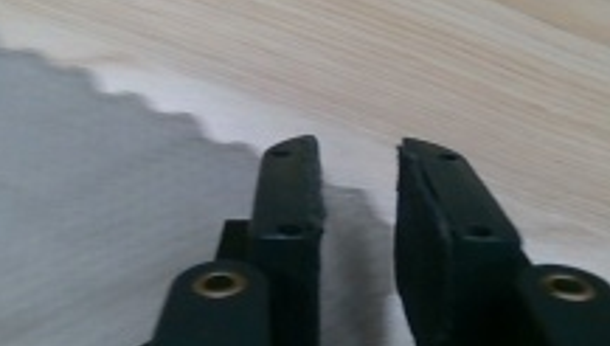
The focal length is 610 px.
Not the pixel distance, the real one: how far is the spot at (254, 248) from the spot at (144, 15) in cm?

9.5 cm

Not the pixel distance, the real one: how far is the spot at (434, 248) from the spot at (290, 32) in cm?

8.6 cm

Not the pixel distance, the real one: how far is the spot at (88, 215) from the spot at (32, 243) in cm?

1.2 cm

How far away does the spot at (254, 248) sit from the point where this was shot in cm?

7.5 cm

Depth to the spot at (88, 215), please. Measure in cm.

12.8 cm

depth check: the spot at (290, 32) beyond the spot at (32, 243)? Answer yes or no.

Yes

